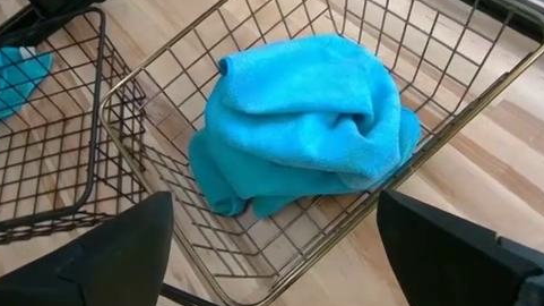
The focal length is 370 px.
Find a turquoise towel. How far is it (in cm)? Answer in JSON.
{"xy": [307, 121], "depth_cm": 29.7}
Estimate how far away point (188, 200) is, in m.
0.400
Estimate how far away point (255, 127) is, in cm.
30.2
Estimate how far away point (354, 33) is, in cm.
42.9
